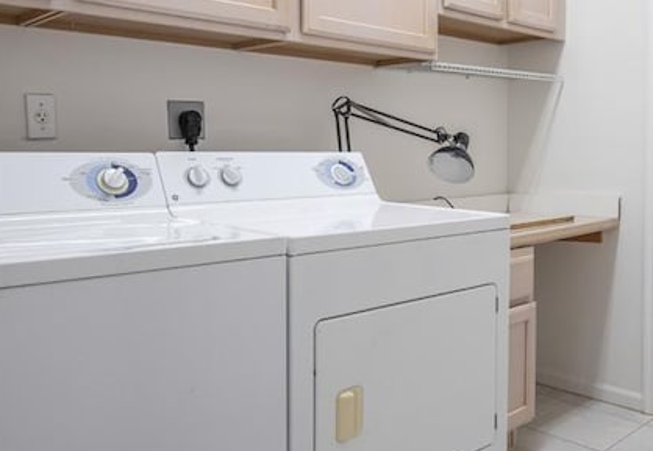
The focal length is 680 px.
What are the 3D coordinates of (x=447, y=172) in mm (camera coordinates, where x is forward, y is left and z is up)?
(1940, -348, 154)

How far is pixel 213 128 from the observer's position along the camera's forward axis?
202cm

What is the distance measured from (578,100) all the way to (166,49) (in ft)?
5.81

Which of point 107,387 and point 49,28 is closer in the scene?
point 107,387

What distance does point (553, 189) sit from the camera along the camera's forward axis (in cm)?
292

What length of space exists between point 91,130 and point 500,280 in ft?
3.70

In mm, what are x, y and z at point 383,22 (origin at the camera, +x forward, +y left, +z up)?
(2008, -172, 613)

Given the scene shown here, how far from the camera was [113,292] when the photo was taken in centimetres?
107

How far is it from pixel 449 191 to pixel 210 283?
5.78ft

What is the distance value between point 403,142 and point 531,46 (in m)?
0.85

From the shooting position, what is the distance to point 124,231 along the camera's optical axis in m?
1.30

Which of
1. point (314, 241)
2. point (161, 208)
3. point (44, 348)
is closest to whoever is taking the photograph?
point (44, 348)

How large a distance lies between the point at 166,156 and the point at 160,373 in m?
0.68

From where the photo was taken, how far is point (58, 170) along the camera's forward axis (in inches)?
58.4

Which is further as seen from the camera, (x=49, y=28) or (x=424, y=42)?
(x=424, y=42)

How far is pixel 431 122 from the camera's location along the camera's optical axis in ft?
8.82

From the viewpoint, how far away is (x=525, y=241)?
224 cm

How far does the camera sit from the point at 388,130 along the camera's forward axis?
2.53 meters

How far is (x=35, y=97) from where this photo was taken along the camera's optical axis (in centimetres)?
168

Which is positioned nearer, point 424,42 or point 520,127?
point 424,42

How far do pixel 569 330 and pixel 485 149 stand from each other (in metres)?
0.87

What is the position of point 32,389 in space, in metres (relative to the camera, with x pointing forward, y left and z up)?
(1.01, 0.43, -0.24)

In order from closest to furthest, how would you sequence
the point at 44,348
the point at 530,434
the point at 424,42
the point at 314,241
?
1. the point at 44,348
2. the point at 314,241
3. the point at 424,42
4. the point at 530,434
